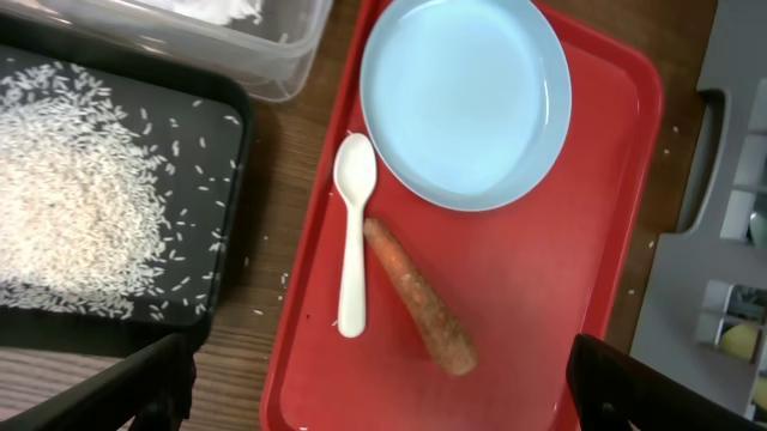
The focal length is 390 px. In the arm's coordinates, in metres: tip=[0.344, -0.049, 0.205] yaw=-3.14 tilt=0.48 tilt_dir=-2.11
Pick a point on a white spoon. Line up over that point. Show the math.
White spoon: pixel (355, 157)
Going straight down, the gripper lands at: (311, 248)
Error right in the image ~ 0.033 m
Error up in the image ~ 0.070 m
Image right, in the arm's axes = (cos(yaw), sin(yaw)) = (cos(-3.14), sin(-3.14)) = (-1.000, -0.002)
Image up, in the arm's axes = (-sin(yaw), cos(yaw)) = (0.002, -1.000)
Move = error right * image right + error up * image up = 0.033 * (-1.000, -0.002) + 0.070 * (0.002, -1.000) = (-0.033, -0.070) m
Target = tip + move = (0.344, -0.049) + (-0.033, -0.070) = (0.311, -0.119) m
Length of the move = sqrt((-0.033)**2 + (-0.070)**2) = 0.077 m
Lined up before moving (within 0.02 m)? 0.077 >= 0.02, so no
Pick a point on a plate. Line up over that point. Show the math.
Plate: pixel (464, 82)
Going straight down, the gripper lands at: (311, 248)
Error right in the image ~ 0.126 m
Error up in the image ~ 0.137 m
Image right, in the arm's axes = (cos(yaw), sin(yaw)) = (cos(-3.14), sin(-3.14)) = (-1.000, -0.002)
Image up, in the arm's axes = (-sin(yaw), cos(yaw)) = (0.002, -1.000)
Move = error right * image right + error up * image up = 0.126 * (-1.000, -0.002) + 0.137 * (0.002, -1.000) = (-0.126, -0.137) m
Target = tip + move = (0.344, -0.049) + (-0.126, -0.137) = (0.218, -0.186) m
Length of the move = sqrt((-0.126)**2 + (-0.137)**2) = 0.186 m
Lined up before moving (within 0.02 m)? 0.186 >= 0.02, so no
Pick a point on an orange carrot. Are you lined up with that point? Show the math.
Orange carrot: pixel (448, 343)
Going straight down, the gripper lands at: (311, 248)
Error right in the image ~ 0.104 m
Error up in the image ~ -0.073 m
Image right, in the arm's axes = (cos(yaw), sin(yaw)) = (cos(-3.14), sin(-3.14)) = (-1.000, -0.002)
Image up, in the arm's axes = (-sin(yaw), cos(yaw)) = (0.002, -1.000)
Move = error right * image right + error up * image up = 0.104 * (-1.000, -0.002) + (-0.073) * (0.002, -1.000) = (-0.104, 0.073) m
Target = tip + move = (0.344, -0.049) + (-0.104, 0.073) = (0.240, 0.024) m
Length of the move = sqrt((-0.104)**2 + 0.073**2) = 0.127 m
Lined up (within 0.02 m)? 0.127 >= 0.02, so no
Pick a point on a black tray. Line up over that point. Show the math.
Black tray: pixel (91, 334)
Going straight down, the gripper lands at: (311, 248)
Error right in the image ~ -0.144 m
Error up in the image ~ -0.053 m
Image right, in the arm's axes = (cos(yaw), sin(yaw)) = (cos(-3.14), sin(-3.14)) = (-1.000, -0.002)
Image up, in the arm's axes = (-sin(yaw), cos(yaw)) = (0.002, -1.000)
Move = error right * image right + error up * image up = -0.144 * (-1.000, -0.002) + (-0.053) * (0.002, -1.000) = (0.144, 0.053) m
Target = tip + move = (0.344, -0.049) + (0.144, 0.053) = (0.488, 0.004) m
Length of the move = sqrt(0.144**2 + 0.053**2) = 0.153 m
Lined up before moving (within 0.02 m)? 0.153 >= 0.02, so no
